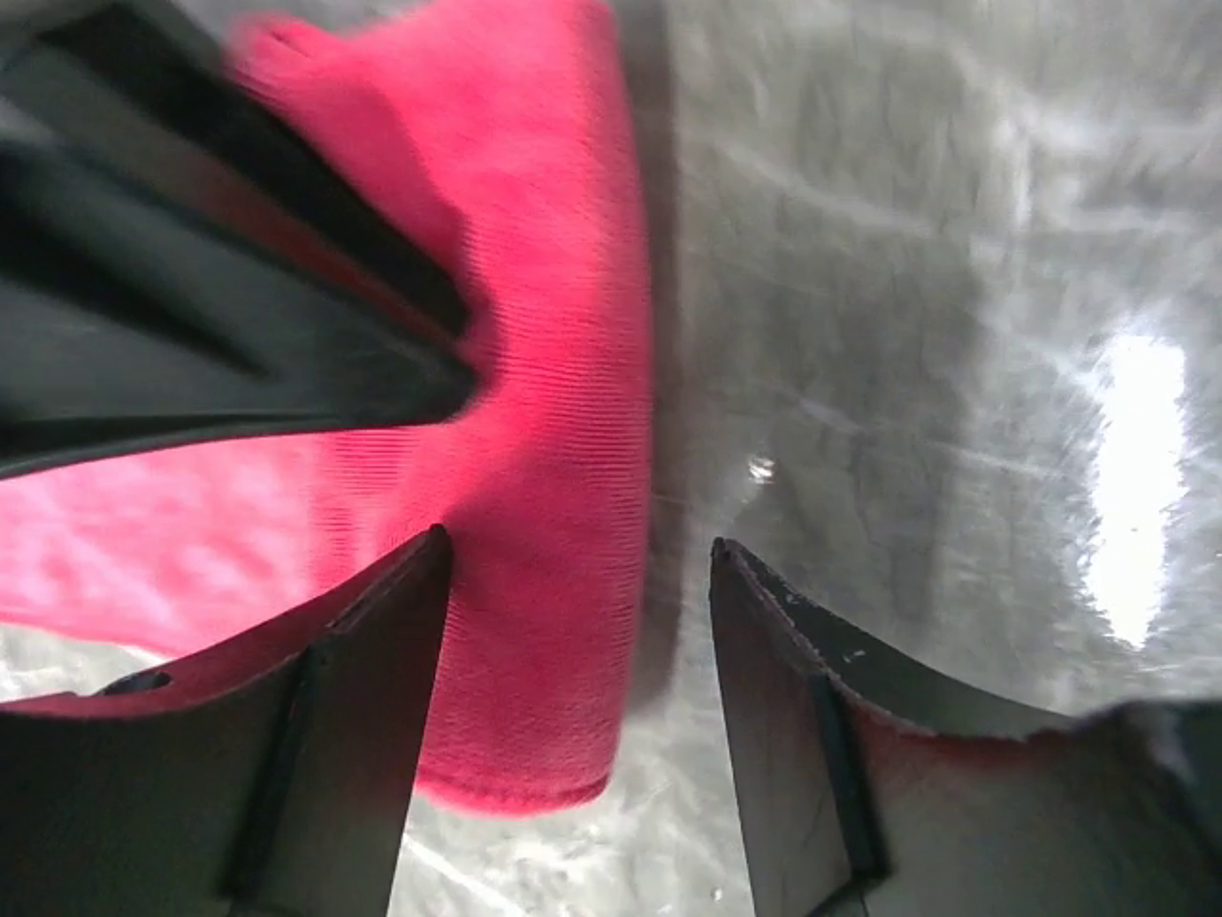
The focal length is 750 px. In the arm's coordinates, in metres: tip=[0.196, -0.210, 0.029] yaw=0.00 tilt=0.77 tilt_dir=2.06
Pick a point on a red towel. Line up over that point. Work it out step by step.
Red towel: pixel (472, 115)
Spot straight below the gripper: (578, 552)
Offset right in the image: about -0.017 m
Offset up in the image: about 0.081 m
Image right, in the arm's axes = (cos(yaw), sin(yaw)) = (cos(0.00), sin(0.00)) = (1.000, 0.000)
Image up, in the arm's axes = (-sin(yaw), cos(yaw)) = (0.000, 1.000)
Move = offset right * image right + offset up * image up = -0.017 * (1.000, 0.000) + 0.081 * (0.000, 1.000) = (-0.017, 0.081) m
New position = tip + move = (0.196, -0.210) + (-0.017, 0.081) = (0.179, -0.129) m
Length of the move = sqrt((-0.017)^2 + 0.081^2) = 0.083 m
Lined up to begin with (within 0.02 m)? 0.083 >= 0.02, so no
